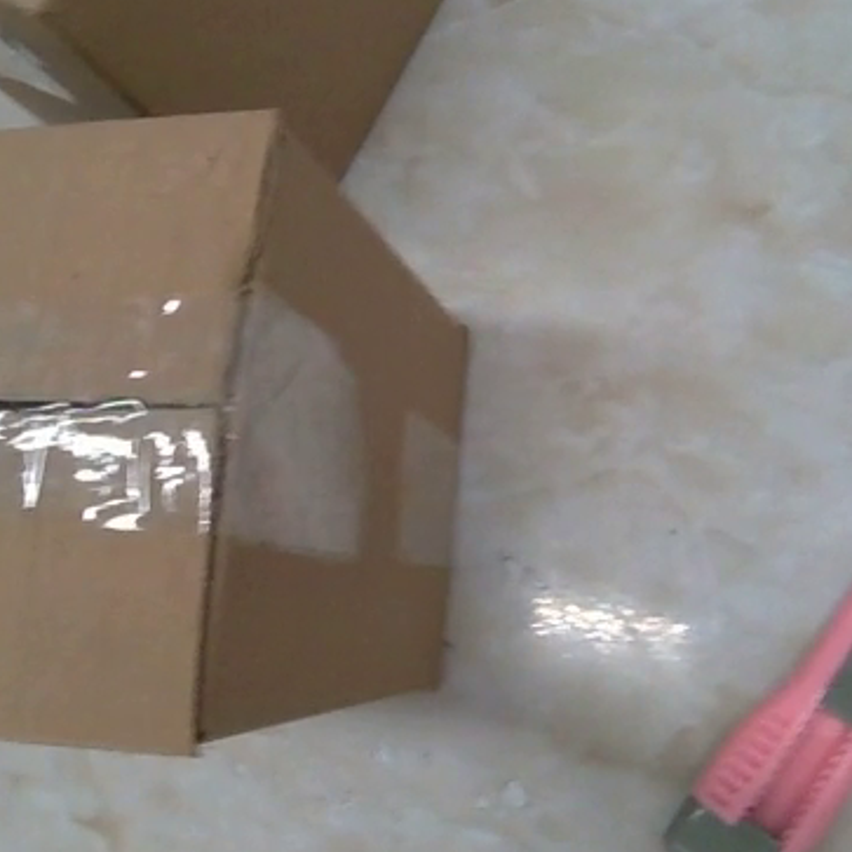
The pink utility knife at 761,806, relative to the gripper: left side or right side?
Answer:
right
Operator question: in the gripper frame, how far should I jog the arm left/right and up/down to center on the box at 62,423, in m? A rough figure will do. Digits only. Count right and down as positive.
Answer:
(-0.08, 0.02)
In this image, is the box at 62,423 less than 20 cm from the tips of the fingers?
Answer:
yes
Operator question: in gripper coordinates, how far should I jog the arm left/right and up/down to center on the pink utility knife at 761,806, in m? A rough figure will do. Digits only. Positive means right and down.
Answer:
(0.10, 0.16)
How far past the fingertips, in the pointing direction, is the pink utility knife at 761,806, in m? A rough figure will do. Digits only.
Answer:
0.12
